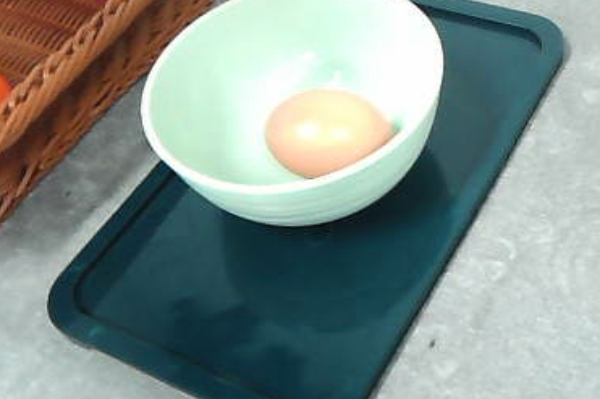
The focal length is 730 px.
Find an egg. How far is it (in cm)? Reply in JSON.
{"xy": [322, 130], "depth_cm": 33.2}
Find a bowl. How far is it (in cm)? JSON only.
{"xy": [290, 37], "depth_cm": 36.8}
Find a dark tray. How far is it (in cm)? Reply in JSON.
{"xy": [275, 323], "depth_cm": 32.1}
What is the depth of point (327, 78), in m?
0.376
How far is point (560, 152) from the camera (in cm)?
35.9
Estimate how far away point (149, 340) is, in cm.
32.5
